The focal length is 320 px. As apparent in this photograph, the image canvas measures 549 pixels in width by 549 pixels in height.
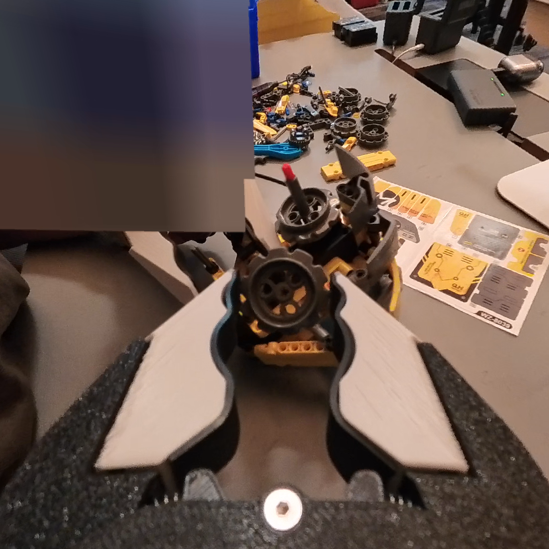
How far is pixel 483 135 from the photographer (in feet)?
1.378

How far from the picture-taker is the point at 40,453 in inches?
2.48

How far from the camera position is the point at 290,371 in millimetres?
236

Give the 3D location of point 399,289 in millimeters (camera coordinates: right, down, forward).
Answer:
(77, 10, 192)

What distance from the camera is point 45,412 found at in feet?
0.779

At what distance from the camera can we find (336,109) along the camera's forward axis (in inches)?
18.95

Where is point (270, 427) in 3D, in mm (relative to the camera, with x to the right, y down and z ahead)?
(-2, 105, 211)

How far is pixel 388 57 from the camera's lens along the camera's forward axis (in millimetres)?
624

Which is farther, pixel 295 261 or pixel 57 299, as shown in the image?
pixel 57 299

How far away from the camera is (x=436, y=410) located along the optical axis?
69mm

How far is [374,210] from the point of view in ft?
0.634

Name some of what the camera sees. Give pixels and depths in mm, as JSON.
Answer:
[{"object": "model", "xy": [321, 250], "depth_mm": 208}, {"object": "sticker sheet", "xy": [479, 266], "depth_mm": 282}]

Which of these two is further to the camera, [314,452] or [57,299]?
[57,299]

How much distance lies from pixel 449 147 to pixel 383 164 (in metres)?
0.095

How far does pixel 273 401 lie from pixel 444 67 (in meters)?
0.631

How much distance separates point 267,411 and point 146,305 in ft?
0.493

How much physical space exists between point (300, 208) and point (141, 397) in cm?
14.1
